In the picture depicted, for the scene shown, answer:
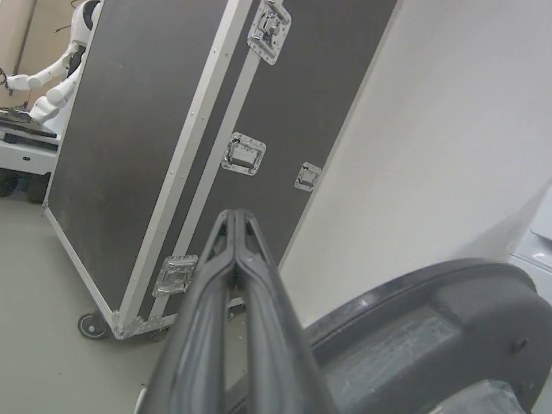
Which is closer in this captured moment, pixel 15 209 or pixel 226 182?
pixel 226 182

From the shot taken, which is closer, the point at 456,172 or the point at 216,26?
the point at 216,26

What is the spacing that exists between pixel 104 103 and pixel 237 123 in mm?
546

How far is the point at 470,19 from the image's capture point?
94.1 cm

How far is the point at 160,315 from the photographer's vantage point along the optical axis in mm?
815

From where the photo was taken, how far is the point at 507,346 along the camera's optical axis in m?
0.221

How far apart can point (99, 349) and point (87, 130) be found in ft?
2.556

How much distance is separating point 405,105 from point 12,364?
57.27 inches

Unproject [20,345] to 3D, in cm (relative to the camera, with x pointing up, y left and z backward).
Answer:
(-40.0, 72.8, -70.4)

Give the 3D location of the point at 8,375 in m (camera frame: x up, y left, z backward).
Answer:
(-0.435, 0.679, -0.617)

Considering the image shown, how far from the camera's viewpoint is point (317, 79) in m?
0.895

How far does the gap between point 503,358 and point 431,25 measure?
1148 millimetres

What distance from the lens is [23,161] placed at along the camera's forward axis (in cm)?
131.1

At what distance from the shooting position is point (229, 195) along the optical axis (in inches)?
32.29

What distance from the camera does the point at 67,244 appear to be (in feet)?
3.332

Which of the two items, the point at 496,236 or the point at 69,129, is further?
the point at 69,129

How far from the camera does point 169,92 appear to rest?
679 mm
